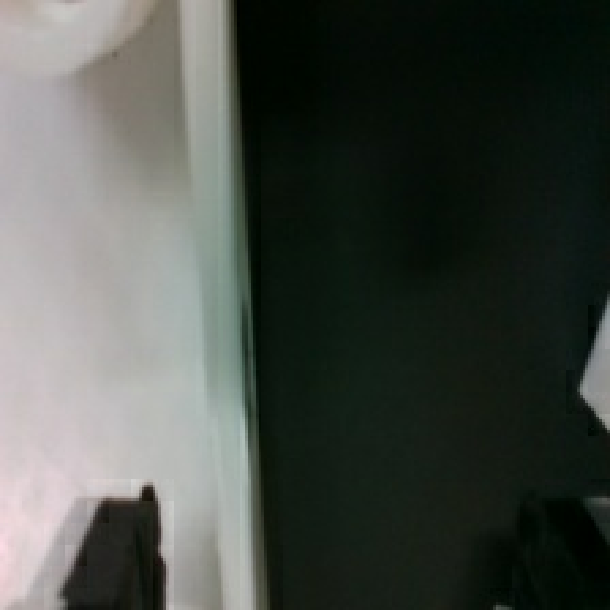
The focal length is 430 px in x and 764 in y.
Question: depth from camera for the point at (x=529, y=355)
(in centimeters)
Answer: 12.1 cm

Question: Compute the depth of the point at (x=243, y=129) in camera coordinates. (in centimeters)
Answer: 9.9 cm

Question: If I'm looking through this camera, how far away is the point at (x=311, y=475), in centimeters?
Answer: 12.1 cm

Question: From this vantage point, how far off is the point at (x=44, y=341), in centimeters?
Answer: 10.5 cm

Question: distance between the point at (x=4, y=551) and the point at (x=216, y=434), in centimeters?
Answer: 6.0 cm

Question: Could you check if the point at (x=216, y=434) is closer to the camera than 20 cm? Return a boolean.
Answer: true

